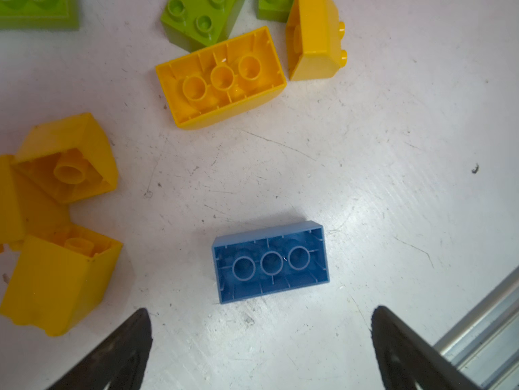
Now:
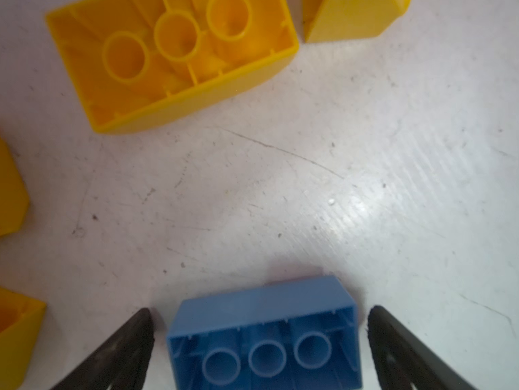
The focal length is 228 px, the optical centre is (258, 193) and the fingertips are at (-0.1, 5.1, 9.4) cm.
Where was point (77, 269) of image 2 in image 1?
[145, 219]
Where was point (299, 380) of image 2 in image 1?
[290, 279]
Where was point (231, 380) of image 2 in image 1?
[249, 277]
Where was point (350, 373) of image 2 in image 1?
[322, 271]
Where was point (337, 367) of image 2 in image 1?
[313, 270]
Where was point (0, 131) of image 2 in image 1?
[104, 129]
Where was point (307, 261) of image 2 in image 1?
[295, 214]
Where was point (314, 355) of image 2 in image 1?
[300, 262]
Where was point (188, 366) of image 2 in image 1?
[223, 268]
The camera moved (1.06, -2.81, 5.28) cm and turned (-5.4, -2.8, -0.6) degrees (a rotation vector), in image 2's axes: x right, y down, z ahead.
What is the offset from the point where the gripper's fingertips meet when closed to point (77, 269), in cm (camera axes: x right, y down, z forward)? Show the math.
Same point in image 1: (145, 219)
Lens distortion: small
Corrected for the turn = (145, 219) rotated by (5.4, 2.8, 0.6) degrees = (159, 196)
Disparity in x = 159 - 77 = 82 px
Pixels from centre = 159 - 258 = -99 px
Depth = (focal length · move right - pixels from centre · move ahead) / disparity = (228 · 1.06 - (-99) · 5.28) / 82 = (241.68 - (-522.72)) / 82 = 764.4 / 82 = 9.3 cm
Right of the camera ≈ -7.4 cm
Down from the camera ≈ 2.9 cm
Offset = (right, down, depth) - fingertips = (-7.4, 2.9, 9.3) - (-0.1, 5.1, 9.4) = (-7.3, -2.2, -0.1) cm
Between the fingers? no
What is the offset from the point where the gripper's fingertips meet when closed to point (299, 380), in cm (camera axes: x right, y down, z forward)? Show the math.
Same point in image 1: (290, 279)
Lens distortion: small
Corrected for the turn = (290, 279) rotated by (5.4, 2.8, 0.6) degrees = (300, 256)
Disparity in y = 256 - 380 = -124 px
Pixels from centre = 256 - 193 = 63 px
Depth = (focal length · move down - pixels from centre · move ahead) / disparity = (228 · (-2.81) - 63 · 5.28) / (-124) = (-640.68 - 332.64) / (-124) = -973.32 / (-124) = 7.8 cm
Right of the camera ≈ 1.4 cm
Down from the camera ≈ 6.0 cm
Offset = (right, down, depth) - fingertips = (1.4, 6.0, 7.8) - (-0.1, 5.1, 9.4) = (1.5, 0.9, -1.6) cm
Between the fingers? yes
